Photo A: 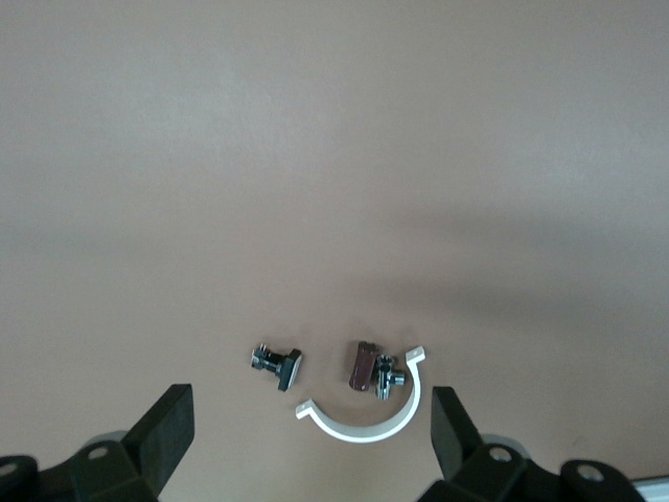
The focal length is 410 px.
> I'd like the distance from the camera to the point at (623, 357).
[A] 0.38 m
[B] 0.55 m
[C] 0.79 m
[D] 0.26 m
[B] 0.55 m
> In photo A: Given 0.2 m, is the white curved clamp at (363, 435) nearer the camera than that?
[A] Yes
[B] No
[B] No
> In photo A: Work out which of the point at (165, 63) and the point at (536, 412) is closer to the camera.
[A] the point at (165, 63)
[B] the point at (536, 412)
[A] the point at (165, 63)
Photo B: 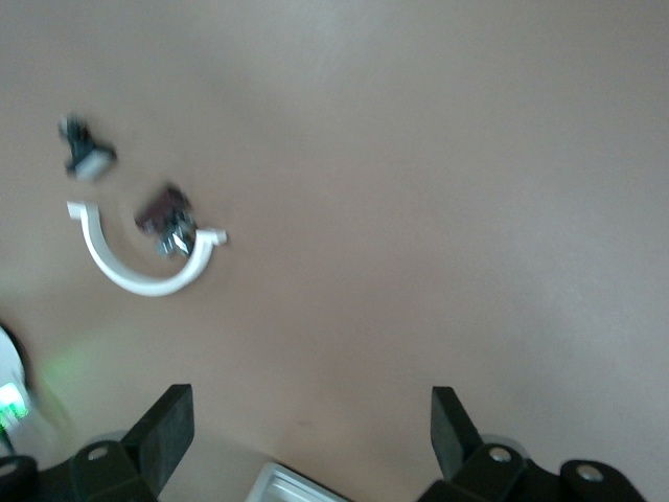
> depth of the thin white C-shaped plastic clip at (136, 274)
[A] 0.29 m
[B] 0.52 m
[B] 0.52 m
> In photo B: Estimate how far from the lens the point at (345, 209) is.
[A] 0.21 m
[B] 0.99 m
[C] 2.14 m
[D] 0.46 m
[D] 0.46 m
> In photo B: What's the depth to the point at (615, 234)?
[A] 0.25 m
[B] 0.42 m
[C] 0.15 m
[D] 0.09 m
[B] 0.42 m
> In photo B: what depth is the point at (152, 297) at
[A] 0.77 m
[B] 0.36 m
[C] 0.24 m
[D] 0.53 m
[D] 0.53 m
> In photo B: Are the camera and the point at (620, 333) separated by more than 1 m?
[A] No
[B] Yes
[A] No
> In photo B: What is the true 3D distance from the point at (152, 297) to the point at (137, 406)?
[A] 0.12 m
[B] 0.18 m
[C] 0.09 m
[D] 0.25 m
[B] 0.18 m
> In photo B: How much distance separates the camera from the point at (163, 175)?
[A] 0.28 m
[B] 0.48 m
[B] 0.48 m
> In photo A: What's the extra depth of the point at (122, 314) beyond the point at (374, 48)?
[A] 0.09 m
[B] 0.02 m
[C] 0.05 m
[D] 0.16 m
[A] 0.09 m
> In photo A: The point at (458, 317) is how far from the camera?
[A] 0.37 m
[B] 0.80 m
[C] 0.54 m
[C] 0.54 m
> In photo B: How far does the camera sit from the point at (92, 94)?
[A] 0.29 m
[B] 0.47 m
[B] 0.47 m
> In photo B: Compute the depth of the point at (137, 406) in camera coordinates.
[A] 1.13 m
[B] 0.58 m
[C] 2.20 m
[B] 0.58 m
